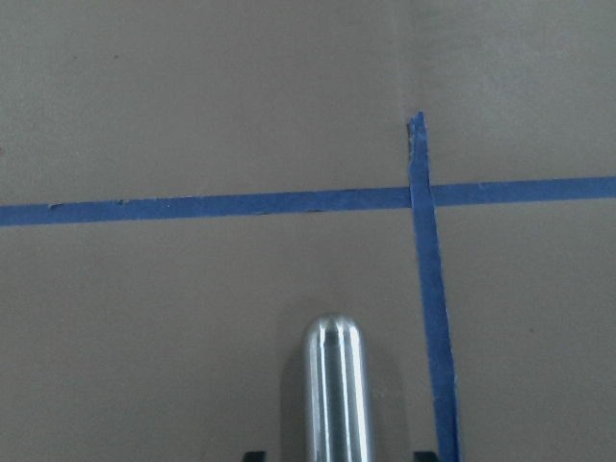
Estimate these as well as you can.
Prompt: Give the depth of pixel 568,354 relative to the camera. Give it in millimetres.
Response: It's 178 mm away.

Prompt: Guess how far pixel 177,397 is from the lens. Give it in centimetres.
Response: Maybe 17.9 cm.

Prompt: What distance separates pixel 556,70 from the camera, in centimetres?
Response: Estimated at 21.3 cm.

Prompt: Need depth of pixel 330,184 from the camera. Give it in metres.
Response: About 0.201 m.

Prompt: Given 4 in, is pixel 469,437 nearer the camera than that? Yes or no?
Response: no

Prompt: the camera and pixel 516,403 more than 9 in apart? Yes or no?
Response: no

